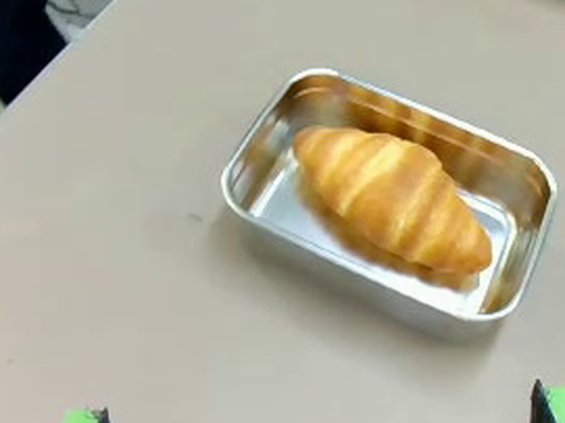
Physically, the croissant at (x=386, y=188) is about fifteen centimetres in length.
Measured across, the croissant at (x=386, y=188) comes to seven centimetres.
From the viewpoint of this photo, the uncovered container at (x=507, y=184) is forty-eight centimetres away.
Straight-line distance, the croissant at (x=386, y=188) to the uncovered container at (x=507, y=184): eight centimetres.
